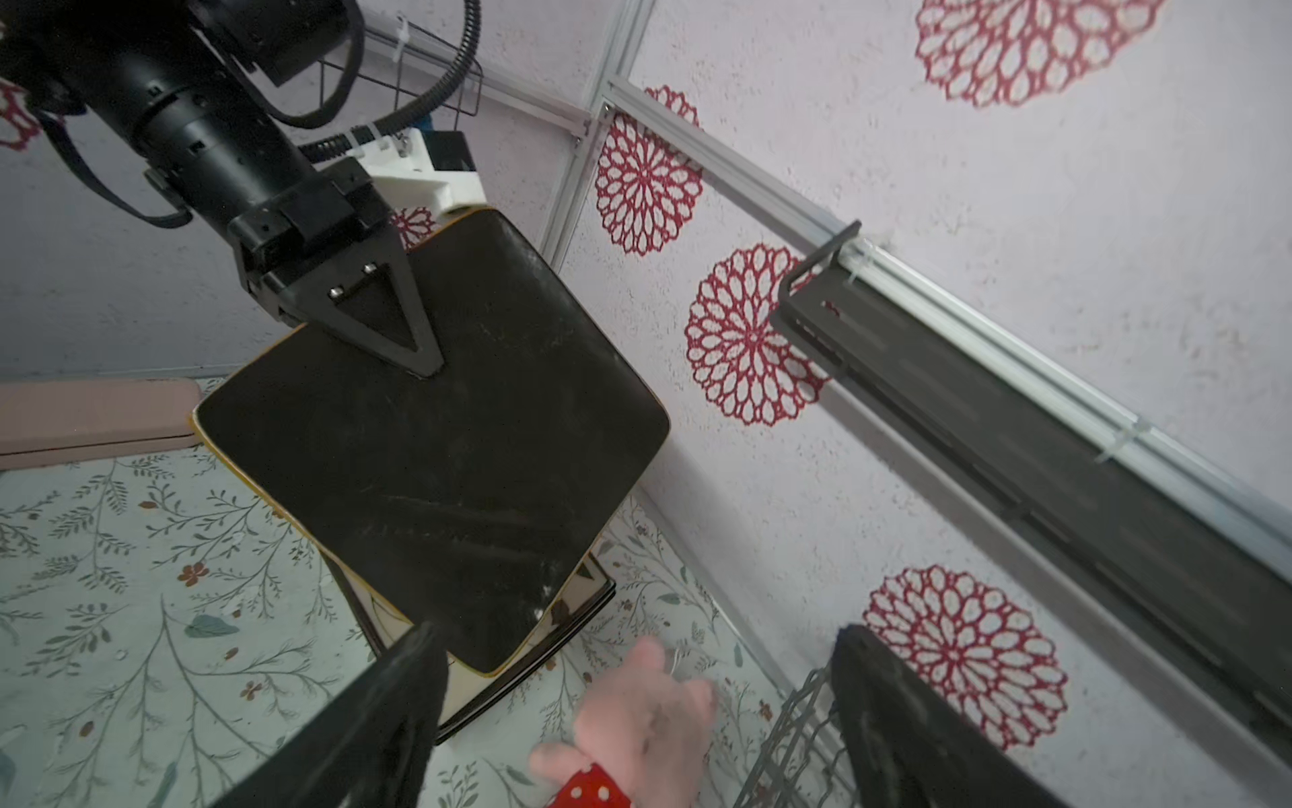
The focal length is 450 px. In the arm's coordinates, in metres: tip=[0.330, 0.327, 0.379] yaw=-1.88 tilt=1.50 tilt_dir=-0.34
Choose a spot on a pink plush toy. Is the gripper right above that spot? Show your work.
Pink plush toy: at (644, 706)
Where the gripper would land: below the picture
Offset right in the picture ~ 0.123 m
Offset up in the picture ~ 0.136 m
Picture right, in the arm's axes = (cos(yaw), sin(yaw)) = (cos(-1.88), sin(-1.88)) = (-0.304, -0.953)
Picture up, in the arm's axes = (-sin(yaw), cos(yaw)) = (0.953, -0.304)
Move = offset right * picture right + offset up * picture up = 0.123 * (-0.304, -0.953) + 0.136 * (0.953, -0.304) = (0.092, -0.159) m
Goal = tip + move = (0.330, 0.327) + (0.092, -0.159) = (0.422, 0.168) m
Length of the move = sqrt(0.092**2 + (-0.159)**2) = 0.184 m
Lined up (within 0.02 m)? 0.184 >= 0.02, so no
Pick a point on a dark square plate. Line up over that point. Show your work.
Dark square plate: at (434, 454)
Where the gripper would land: below the picture
Offset right in the picture ~ -0.080 m
Offset up in the picture ~ 0.154 m
Picture right, in the arm's axes = (cos(yaw), sin(yaw)) = (cos(-1.88), sin(-1.88)) = (-0.304, -0.953)
Picture up, in the arm's axes = (-sin(yaw), cos(yaw)) = (0.953, -0.304)
Move = offset right * picture right + offset up * picture up = -0.080 * (-0.304, -0.953) + 0.154 * (0.953, -0.304) = (0.171, 0.029) m
Goal = tip + move = (0.330, 0.327) + (0.171, 0.029) = (0.501, 0.356) m
Length of the move = sqrt(0.171**2 + 0.029**2) = 0.173 m
Lined up before the move (within 0.02 m)? 0.173 >= 0.02, so no
